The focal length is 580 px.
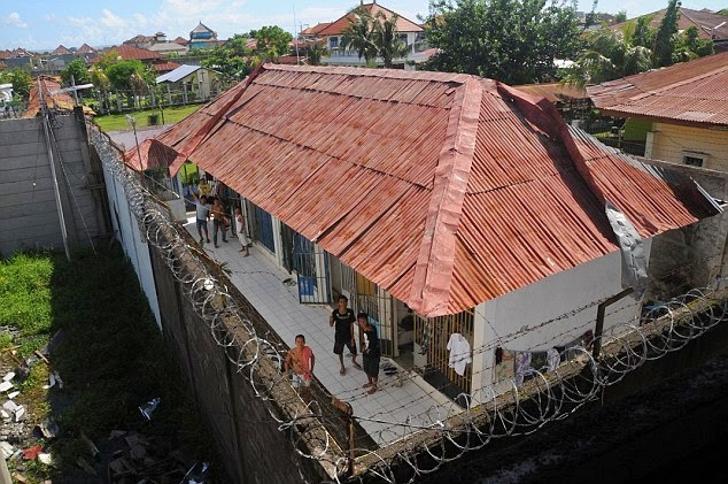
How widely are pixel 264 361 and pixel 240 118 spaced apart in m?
9.70

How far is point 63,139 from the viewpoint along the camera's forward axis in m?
17.2

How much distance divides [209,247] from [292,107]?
13.7 ft

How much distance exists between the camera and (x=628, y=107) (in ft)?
44.7

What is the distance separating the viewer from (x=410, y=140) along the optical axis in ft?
31.2

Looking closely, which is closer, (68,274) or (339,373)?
(339,373)

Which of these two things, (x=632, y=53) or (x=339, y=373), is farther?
(x=632, y=53)

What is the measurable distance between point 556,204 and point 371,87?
5.18 metres

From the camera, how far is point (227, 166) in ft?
41.4

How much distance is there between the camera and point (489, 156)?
8648mm

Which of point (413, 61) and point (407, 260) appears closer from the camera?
point (407, 260)

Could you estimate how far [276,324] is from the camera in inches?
433

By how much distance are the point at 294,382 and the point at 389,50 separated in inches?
1323

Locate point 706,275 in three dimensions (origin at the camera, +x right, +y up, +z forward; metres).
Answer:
(5.83, -0.57, 9.87)

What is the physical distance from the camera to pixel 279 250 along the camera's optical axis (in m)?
13.0

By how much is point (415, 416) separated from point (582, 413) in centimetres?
617

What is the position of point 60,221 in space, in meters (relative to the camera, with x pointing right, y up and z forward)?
(-8.91, 0.61, 17.03)

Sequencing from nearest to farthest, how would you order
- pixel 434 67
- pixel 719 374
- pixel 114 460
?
pixel 719 374 → pixel 114 460 → pixel 434 67

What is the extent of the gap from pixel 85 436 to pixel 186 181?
12.0 metres

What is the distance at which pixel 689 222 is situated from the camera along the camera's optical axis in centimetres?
891

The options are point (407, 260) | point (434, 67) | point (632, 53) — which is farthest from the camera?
point (434, 67)

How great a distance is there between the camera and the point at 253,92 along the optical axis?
1564 centimetres

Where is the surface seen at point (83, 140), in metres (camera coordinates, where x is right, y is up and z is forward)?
(-8.46, 3.04, 17.48)
